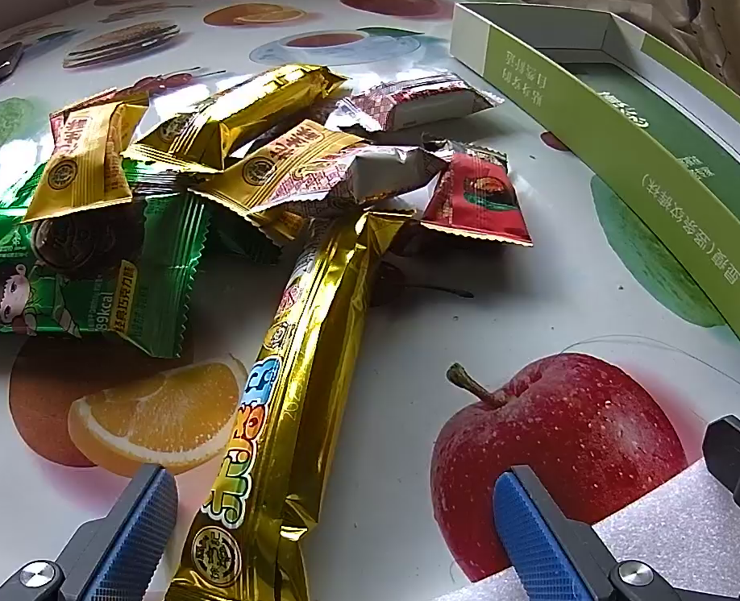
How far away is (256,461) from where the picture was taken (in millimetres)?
97

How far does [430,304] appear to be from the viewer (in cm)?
15.6

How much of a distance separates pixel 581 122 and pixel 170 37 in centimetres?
28.6

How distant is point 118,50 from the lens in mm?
299

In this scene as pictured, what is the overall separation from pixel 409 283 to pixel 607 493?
89 mm

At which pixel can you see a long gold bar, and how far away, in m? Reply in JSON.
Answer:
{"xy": [288, 408], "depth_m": 0.105}

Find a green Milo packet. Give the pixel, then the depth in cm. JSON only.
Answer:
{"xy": [54, 287], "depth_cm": 13.2}

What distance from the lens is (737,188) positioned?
0.22 metres

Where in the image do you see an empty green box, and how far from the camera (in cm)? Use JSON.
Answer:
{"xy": [656, 157], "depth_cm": 17.4}

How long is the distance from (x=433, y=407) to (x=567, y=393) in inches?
1.67

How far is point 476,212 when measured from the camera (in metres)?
0.17

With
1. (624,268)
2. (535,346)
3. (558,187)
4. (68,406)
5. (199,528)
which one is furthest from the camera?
(558,187)

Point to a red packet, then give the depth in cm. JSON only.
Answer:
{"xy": [476, 199], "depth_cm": 17.0}

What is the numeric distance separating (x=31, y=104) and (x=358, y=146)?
23.7cm

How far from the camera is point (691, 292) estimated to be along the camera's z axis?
0.559 ft

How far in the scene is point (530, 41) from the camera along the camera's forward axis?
29.6 centimetres

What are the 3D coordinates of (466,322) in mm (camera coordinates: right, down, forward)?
(30, 7, 152)

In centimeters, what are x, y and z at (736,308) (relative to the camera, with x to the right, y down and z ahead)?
(14.4, 0.0, 15.5)

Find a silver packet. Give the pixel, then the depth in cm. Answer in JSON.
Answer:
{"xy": [376, 169], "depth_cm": 15.0}

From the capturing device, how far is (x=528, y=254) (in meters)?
0.17

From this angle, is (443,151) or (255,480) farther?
(443,151)

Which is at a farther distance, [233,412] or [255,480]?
[233,412]
